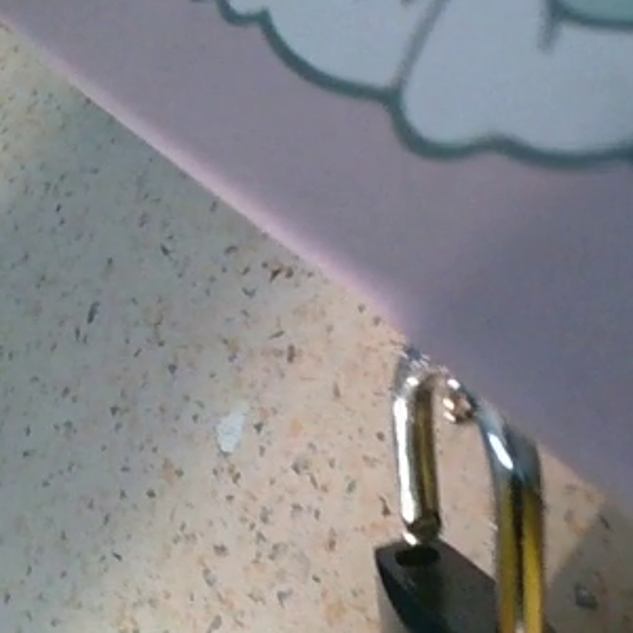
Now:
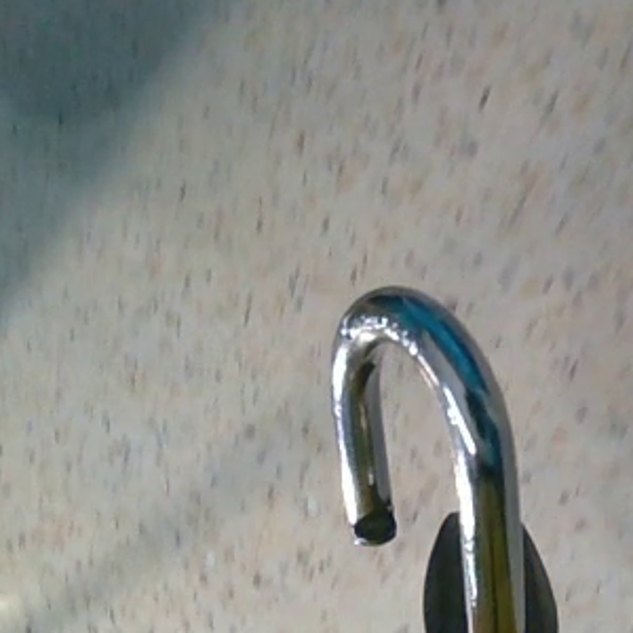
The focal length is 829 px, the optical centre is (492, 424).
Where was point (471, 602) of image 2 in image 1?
moved
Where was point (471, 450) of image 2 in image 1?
moved
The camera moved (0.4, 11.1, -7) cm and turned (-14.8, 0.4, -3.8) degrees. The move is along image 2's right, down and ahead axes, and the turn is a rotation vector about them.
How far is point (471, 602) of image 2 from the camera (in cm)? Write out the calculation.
Same point in image 1: it moved, so can't triangulate
Depth by eye: about 7.8 cm
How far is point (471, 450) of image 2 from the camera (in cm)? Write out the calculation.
Same point in image 1: it moved, so can't triangulate
Depth by eye: about 7.3 cm
